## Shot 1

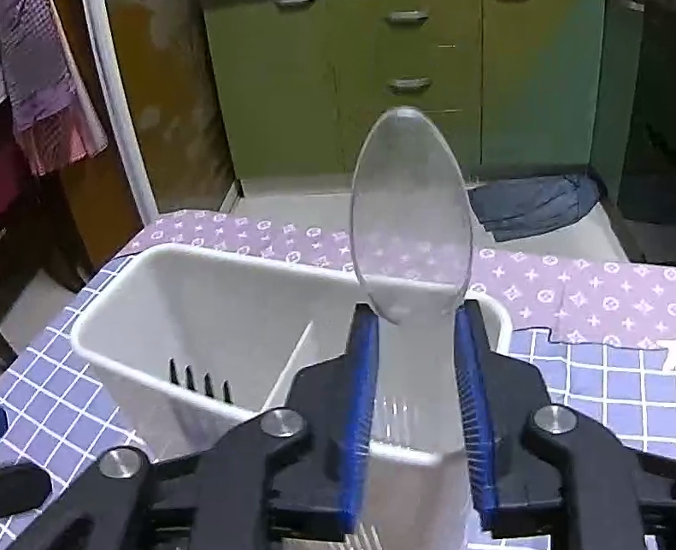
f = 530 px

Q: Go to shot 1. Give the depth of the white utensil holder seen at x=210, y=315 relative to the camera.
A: It's about 21.6 centimeters away.
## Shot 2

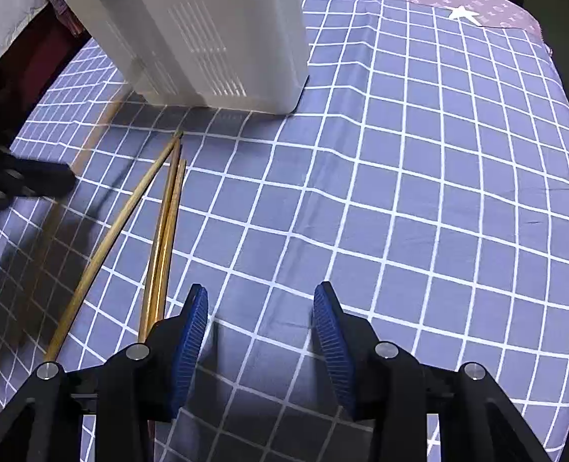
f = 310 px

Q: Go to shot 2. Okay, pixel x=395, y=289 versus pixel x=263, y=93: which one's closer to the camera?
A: Pixel x=395, y=289 is the nearer one.
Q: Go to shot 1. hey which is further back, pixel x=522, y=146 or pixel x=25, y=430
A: Pixel x=522, y=146, by depth.
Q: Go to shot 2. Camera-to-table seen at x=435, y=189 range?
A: I'd say 16.0 centimeters.
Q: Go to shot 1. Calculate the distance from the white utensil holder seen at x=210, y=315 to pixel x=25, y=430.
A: 23.8 centimeters or so.
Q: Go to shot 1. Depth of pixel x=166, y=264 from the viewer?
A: Approximately 20.8 centimeters.
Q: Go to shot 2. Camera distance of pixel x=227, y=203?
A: 18.0 centimeters or so.
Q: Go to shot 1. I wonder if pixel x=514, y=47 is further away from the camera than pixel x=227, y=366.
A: yes
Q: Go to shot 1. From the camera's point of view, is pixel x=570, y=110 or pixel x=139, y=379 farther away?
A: Pixel x=570, y=110 sits farther back.
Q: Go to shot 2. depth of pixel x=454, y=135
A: The depth is 17.0 centimeters.
